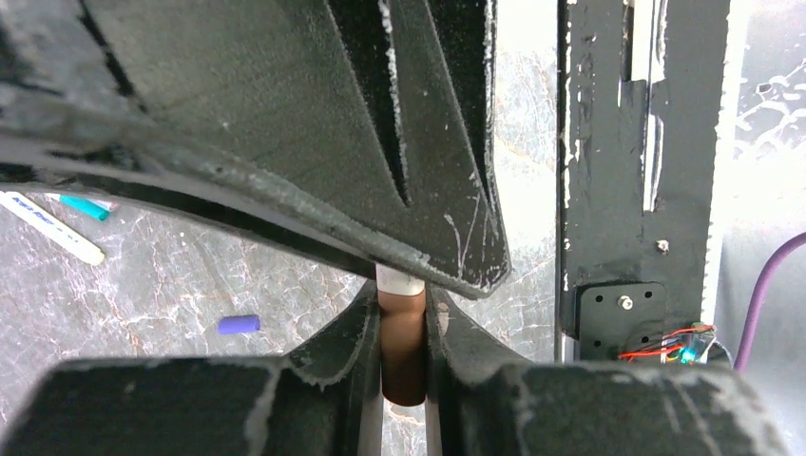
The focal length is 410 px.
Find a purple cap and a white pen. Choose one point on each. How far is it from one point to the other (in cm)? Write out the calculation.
Purple cap: pixel (244, 323), depth ≈ 32.7 cm
White pen: pixel (60, 233), depth ≈ 30.4 cm
Difference across the image ≈ 14.8 cm
Depth difference = 32.7 - 30.4 = 2.3 cm
Straight-line distance = √(difference across the image² + depth difference²) = √(14.8² + 2.3²) = 15.0 cm
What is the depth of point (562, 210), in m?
0.322
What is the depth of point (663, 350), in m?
0.338
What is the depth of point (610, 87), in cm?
29.8
